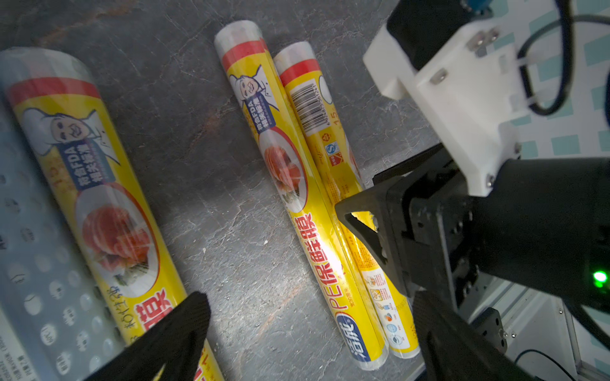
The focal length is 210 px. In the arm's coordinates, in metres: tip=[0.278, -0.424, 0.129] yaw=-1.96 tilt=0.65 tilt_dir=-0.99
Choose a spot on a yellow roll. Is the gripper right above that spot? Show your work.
Yellow roll: at (242, 49)
Going straight down, the gripper lands at: (260, 248)
Offset right in the picture ≈ -0.022 m
Offset up in the picture ≈ 0.149 m
Picture right, in the arm's axes = (cos(yaw), sin(yaw)) = (cos(-1.96), sin(-1.96)) = (-0.379, -0.925)
Picture up, in the arm's axes = (-sin(yaw), cos(yaw)) = (0.925, -0.379)
Move = offset right × picture right + offset up × picture up = -0.022 × (-0.379, -0.925) + 0.149 × (0.925, -0.379) = (0.146, -0.036) m
New position = tip + move = (0.278, -0.424) + (0.146, -0.036) = (0.424, -0.460) m
Length of the move = √(0.146² + (-0.036)²) = 0.150 m
Lined up (within 0.02 m)? 0.150 ≥ 0.02, so no
